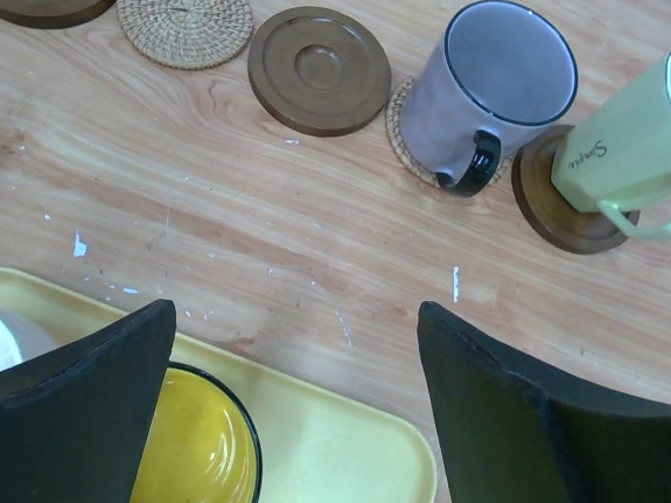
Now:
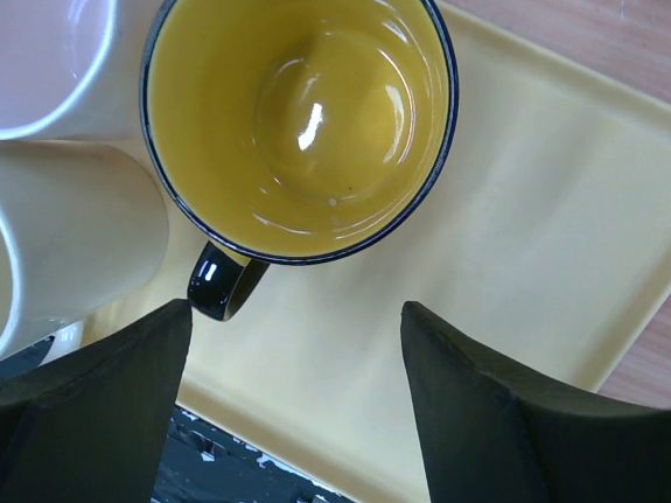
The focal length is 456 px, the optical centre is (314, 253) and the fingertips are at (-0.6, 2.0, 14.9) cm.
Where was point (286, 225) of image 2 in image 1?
out of view
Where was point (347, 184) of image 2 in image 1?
[185, 498]
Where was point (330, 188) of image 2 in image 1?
out of view
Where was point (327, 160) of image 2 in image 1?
[167, 478]
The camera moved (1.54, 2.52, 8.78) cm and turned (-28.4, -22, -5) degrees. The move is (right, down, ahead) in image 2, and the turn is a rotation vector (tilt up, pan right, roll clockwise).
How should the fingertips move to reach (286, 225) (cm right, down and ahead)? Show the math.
Match in image 1: out of view, so can't triangulate
Estimated depth ≈ 16.3 cm
Right of the camera = (x − centre x) × depth / focal length = (286 − 314) × 16.3 / 456 = -1.0 cm
Down from the camera = (y − centre y) × depth / focal length = (225 − 253) × 16.3 / 456 = -1.0 cm
Offset = (right, down, depth) − fingertips = (-1.0, -1.0, 16.3) − (-0.6, 2.0, 14.9) = (-0.4, -3.0, 1.4) cm
Is that point where the fingertips would close? no
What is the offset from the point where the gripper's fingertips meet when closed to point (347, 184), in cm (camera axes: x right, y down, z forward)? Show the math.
Match in image 1: (185, 498)
Lens distortion: small
Corrected for the turn = (185, 498) rotated by (28.4, 22, 5) degrees = (362, 243)
Parallax in y = 243 − 184 = 59 px
Pixels from centre = 243 − 253 = -10 px
Depth = (focal length × move down − pixels from centre × move ahead) / parallax = (456 × 2.52 − (-10) × 8.78) / 59 = (1149.12 − (-87.8)) / 59 = 1236.92 / 59 = 21.0 cm
Right of the camera = (x − centre x) × depth / focal length = (347 − 314) × 21.0 / 456 = 1.5 cm
Down from the camera = (y − centre y) × depth / focal length = (184 − 253) × 21.0 / 456 = -3.2 cm
Offset = (right, down, depth) − fingertips = (1.5, -3.2, 21.0) − (-0.6, 2.0, 14.9) = (2.1, -5.2, 6.1) cm
Is that point where the fingertips would close? no
